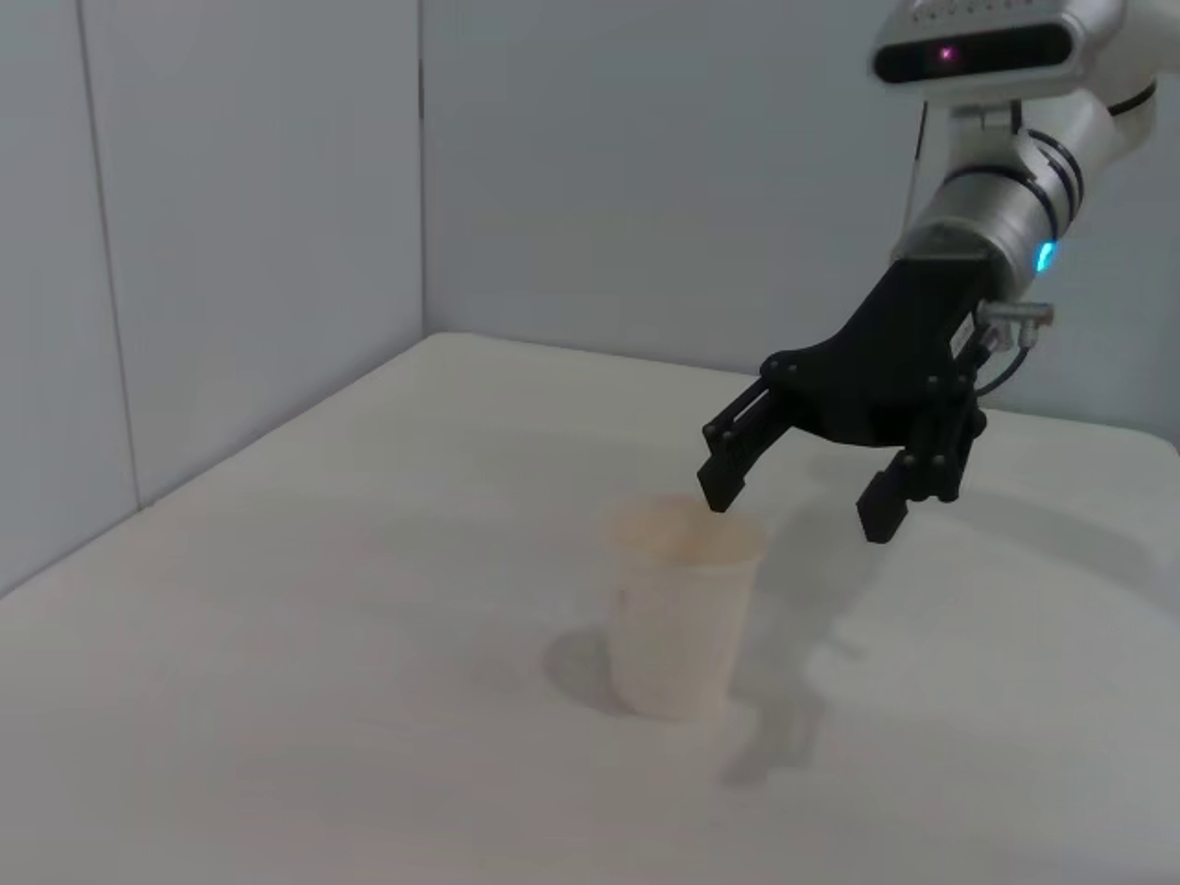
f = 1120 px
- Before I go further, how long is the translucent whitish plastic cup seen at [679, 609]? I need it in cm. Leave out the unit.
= 9.8
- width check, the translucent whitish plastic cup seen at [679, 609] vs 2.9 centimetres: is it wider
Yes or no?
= yes
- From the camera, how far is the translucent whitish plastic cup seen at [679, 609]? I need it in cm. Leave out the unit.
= 46.3
